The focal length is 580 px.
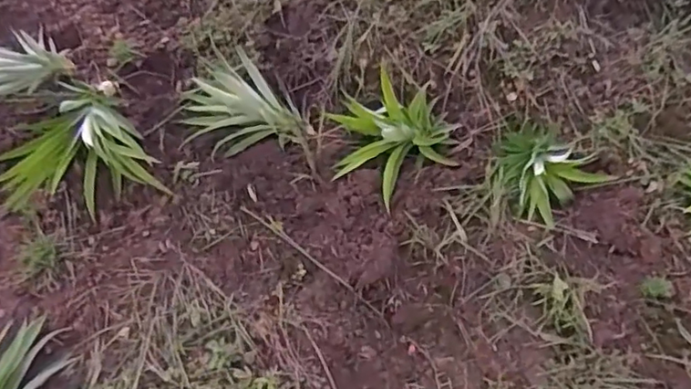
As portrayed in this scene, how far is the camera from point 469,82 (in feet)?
5.305

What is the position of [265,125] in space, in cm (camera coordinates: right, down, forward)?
(-21.1, -18.2, 153.6)

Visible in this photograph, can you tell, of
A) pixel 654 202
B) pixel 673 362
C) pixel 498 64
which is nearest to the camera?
pixel 673 362

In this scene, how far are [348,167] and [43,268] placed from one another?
2.631ft

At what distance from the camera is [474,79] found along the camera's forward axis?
1.618 metres

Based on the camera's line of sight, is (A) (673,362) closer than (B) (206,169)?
Yes

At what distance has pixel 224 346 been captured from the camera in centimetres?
130.1

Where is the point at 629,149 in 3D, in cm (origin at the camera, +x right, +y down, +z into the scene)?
(74.2, -11.7, 151.9)

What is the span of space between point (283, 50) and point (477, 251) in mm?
789

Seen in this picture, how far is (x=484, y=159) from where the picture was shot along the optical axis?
1.494m

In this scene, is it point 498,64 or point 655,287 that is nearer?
point 655,287

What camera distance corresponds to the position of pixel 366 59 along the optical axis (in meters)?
1.630

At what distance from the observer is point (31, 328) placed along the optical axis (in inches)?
53.02

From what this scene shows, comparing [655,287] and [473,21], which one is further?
[473,21]

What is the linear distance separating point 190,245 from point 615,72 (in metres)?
1.248

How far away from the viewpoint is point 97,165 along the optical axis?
1535 millimetres

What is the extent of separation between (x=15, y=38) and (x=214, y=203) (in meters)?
0.834

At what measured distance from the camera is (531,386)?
1.320 metres

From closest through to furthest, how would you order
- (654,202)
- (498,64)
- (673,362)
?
(673,362) → (654,202) → (498,64)

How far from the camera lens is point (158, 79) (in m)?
1.698

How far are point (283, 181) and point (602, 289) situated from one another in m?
0.817

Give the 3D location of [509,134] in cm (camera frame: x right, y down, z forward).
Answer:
(43.7, -15.9, 155.4)

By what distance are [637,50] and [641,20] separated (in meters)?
0.107
